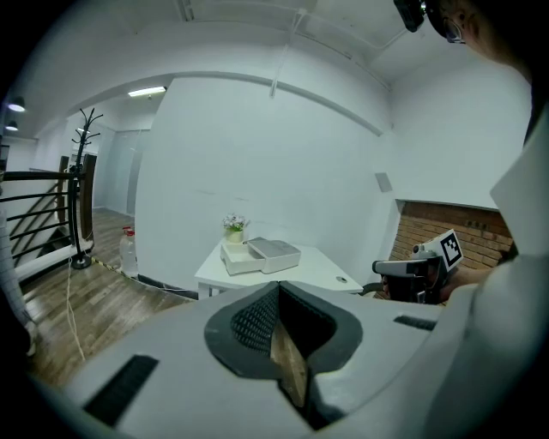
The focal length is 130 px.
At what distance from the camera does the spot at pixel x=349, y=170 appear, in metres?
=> 1.13
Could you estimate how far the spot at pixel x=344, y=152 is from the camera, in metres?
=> 1.09
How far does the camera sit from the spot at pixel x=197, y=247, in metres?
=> 1.01
